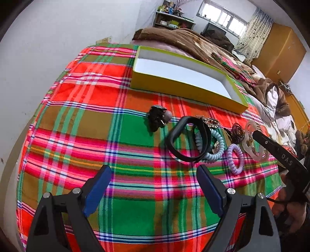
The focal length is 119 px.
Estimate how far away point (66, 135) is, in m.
0.122
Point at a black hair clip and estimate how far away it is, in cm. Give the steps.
Pixel: (158, 117)
Edges: (148, 112), (165, 125)
Apparent size = sqrt((165 - 148)**2 + (125 - 112)**2) = 21 px
Physical size ~ 3.0 cm
Distance from the camera = focal length * physical size / apparent size = 119 * 3.0 / 21 = 17.0 cm
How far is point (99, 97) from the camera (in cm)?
16.4
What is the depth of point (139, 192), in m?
0.112
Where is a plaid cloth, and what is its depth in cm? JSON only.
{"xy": [97, 135], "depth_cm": 13.5}
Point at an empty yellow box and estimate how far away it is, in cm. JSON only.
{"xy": [182, 87], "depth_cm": 18.8}
